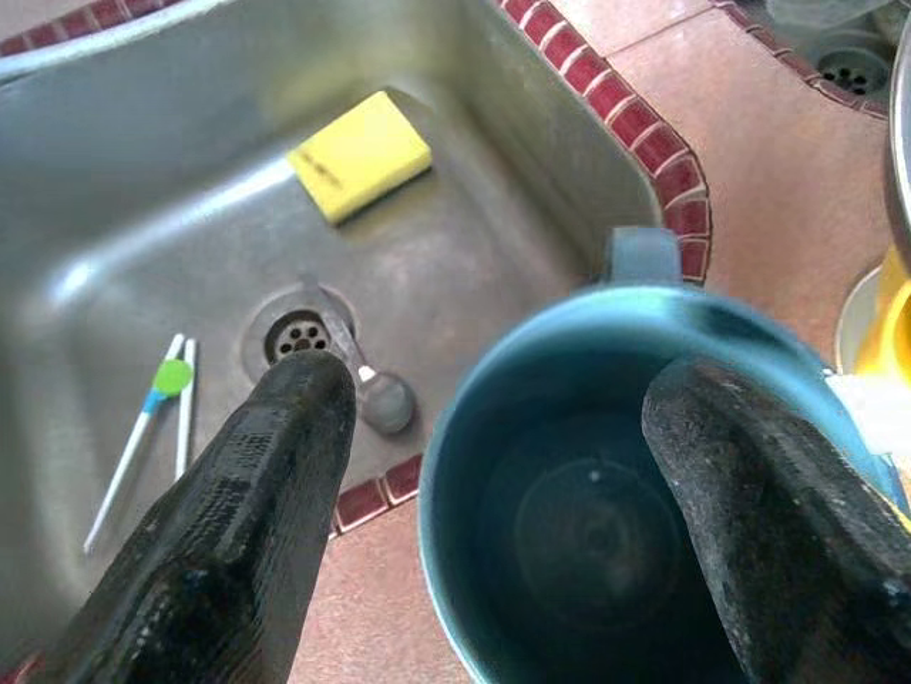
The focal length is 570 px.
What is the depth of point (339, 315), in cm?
41.9
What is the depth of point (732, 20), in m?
0.265
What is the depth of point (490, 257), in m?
0.414
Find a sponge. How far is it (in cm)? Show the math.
Location: (367, 150)
Endpoints: (309, 193), (410, 124)
Apparent size = sqrt((410 - 309)**2 + (193 - 124)**2) = 122 px
Physical size ~ 9.3 cm
Depth = focal length * physical size / apparent size = 570 * 9.3 / 122 = 43.5 cm
